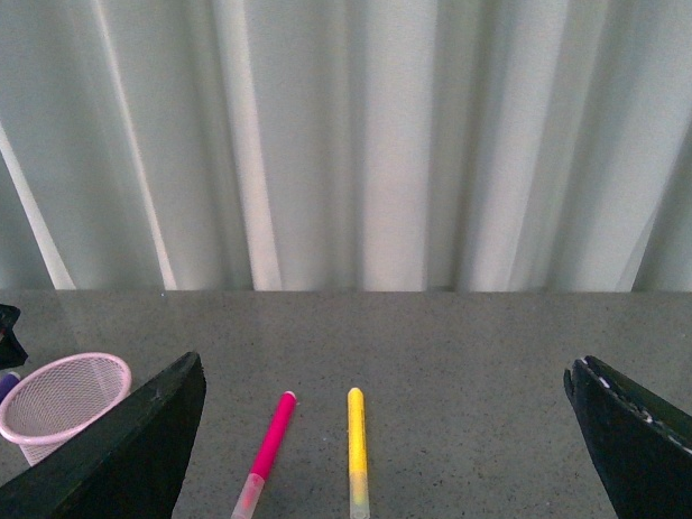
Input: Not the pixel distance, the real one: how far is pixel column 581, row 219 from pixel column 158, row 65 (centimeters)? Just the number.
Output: 58.4
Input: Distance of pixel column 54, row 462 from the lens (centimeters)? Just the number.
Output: 6.5
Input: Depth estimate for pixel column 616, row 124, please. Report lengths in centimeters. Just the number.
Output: 55.6
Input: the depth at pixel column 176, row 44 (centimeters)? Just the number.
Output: 51.7
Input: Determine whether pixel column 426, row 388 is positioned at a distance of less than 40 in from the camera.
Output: Yes
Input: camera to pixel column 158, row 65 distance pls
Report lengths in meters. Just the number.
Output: 0.513
